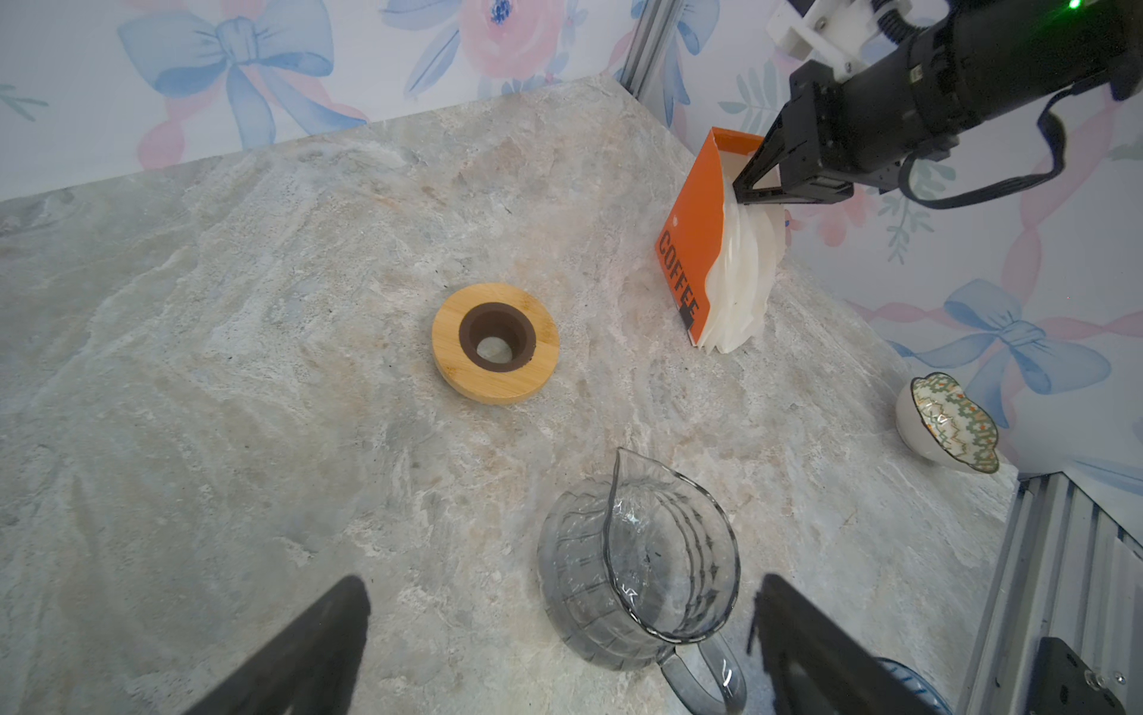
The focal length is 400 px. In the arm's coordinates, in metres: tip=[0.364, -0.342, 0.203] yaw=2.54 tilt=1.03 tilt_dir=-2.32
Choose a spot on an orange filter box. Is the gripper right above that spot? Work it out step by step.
Orange filter box: pixel (688, 246)
Spot straight below the gripper: (487, 616)
Error right in the image ≈ 0.163 m
Error up in the image ≈ 0.287 m
Image right, in the arm's axes = (cos(yaw), sin(yaw)) = (cos(2.54), sin(2.54)) = (-0.824, 0.566)
Image up, in the arm's axes = (-sin(yaw), cos(yaw)) = (-0.566, -0.824)
Move = error right × image right + error up × image up = 0.163 × (-0.824, 0.566) + 0.287 × (-0.566, -0.824) = (-0.297, -0.144) m
Goal = tip + move = (0.364, -0.342) + (-0.297, -0.144) = (0.067, -0.486) m
Distance to move = √((-0.297)² + (-0.144)²) = 0.330 m
Lined up (within 0.02 m)? 0.330 ≥ 0.02, so no
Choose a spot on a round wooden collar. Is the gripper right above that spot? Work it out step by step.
Round wooden collar: pixel (482, 311)
Spot straight below the gripper: (487, 616)
Error right in the image ≈ -0.024 m
Error up in the image ≈ 0.198 m
Image right, in the arm's axes = (cos(yaw), sin(yaw)) = (cos(2.54), sin(2.54)) = (-0.824, 0.566)
Image up, in the arm's axes = (-sin(yaw), cos(yaw)) = (-0.566, -0.824)
Move = error right × image right + error up × image up = -0.024 × (-0.824, 0.566) + 0.198 × (-0.566, -0.824) = (-0.092, -0.177) m
Goal = tip + move = (0.364, -0.342) + (-0.092, -0.177) = (0.272, -0.519) m
Distance to move = √((-0.092)² + (-0.177)²) = 0.199 m
Lined up (within 0.02 m)? 0.199 ≥ 0.02, so no
